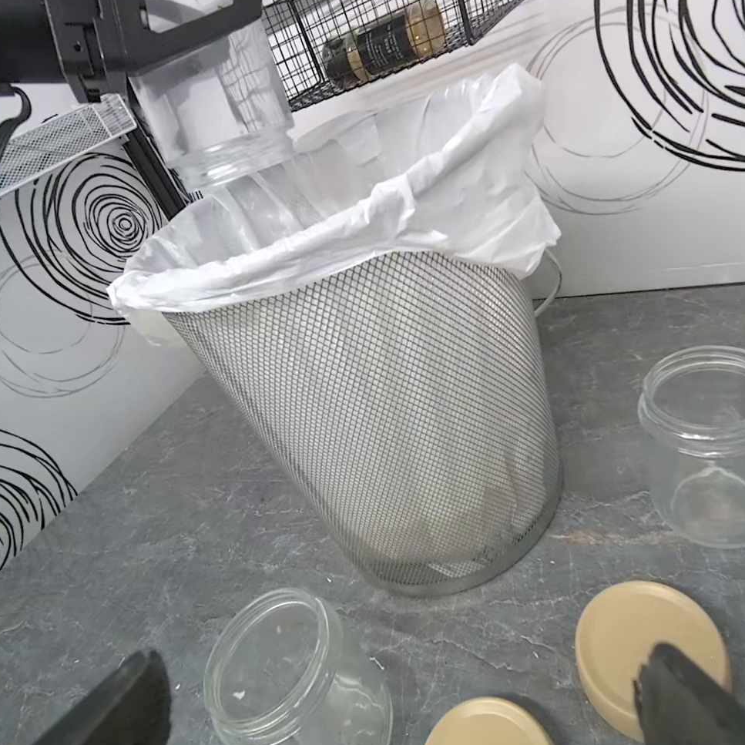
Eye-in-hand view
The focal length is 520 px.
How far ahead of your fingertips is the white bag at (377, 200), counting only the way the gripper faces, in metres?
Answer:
around 0.173 metres
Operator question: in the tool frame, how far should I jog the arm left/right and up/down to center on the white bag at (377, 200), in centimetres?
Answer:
1.5 centimetres left, 5.1 centimetres up
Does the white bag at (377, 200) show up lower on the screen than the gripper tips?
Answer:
no
